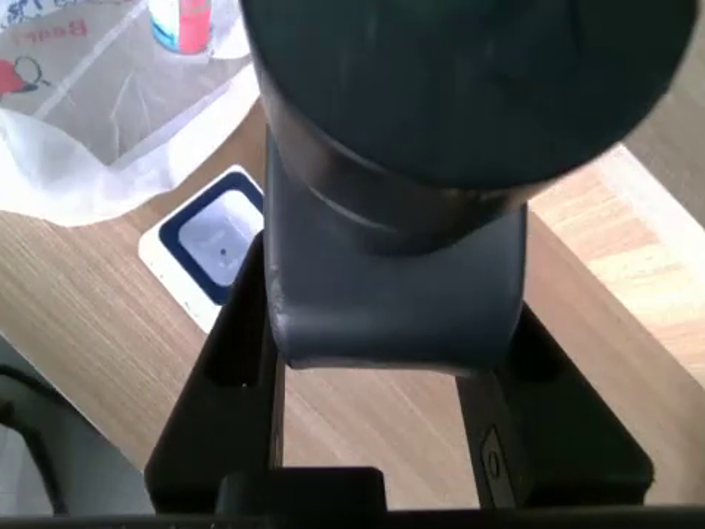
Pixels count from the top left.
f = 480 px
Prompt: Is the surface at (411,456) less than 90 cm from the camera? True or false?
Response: true

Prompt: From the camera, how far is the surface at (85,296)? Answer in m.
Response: 0.39 m

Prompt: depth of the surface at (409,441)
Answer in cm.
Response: 46 cm

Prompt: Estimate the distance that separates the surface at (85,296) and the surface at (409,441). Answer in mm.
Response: 321 mm

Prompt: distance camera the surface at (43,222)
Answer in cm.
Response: 39 cm

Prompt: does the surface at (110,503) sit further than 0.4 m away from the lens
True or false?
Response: true

